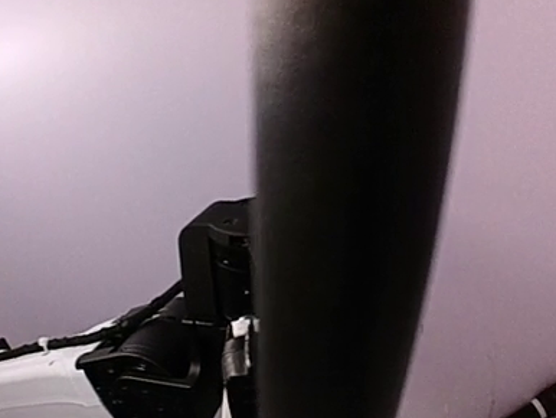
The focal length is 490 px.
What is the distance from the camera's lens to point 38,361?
30.4 centimetres

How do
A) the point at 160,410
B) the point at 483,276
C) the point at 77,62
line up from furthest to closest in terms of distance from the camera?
1. the point at 483,276
2. the point at 77,62
3. the point at 160,410

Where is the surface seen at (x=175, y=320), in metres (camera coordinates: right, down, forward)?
(-0.059, 0.062, 0.269)

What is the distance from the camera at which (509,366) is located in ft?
2.08

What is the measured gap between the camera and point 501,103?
21.91 inches

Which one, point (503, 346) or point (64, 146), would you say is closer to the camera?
point (64, 146)

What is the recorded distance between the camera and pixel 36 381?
0.29 meters

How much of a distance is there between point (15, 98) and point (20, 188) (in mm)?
103

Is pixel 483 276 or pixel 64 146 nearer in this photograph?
pixel 64 146

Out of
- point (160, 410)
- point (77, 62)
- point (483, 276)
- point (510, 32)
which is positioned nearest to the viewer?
point (160, 410)

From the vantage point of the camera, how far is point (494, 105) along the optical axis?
557mm

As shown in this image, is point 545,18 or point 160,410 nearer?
point 160,410

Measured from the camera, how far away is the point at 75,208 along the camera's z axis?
20.83 inches

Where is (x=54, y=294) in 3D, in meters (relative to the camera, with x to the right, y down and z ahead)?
(-0.270, 0.098, 0.543)

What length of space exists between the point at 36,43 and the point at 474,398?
740 mm

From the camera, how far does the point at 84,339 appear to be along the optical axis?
294 mm

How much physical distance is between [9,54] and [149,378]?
430 millimetres

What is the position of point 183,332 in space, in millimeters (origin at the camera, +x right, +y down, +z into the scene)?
(-53, 68, 263)

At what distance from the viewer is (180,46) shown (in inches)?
20.04

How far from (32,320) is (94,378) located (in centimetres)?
34.4

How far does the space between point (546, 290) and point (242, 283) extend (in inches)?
22.10

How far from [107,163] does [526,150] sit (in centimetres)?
50.8

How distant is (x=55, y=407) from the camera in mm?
294
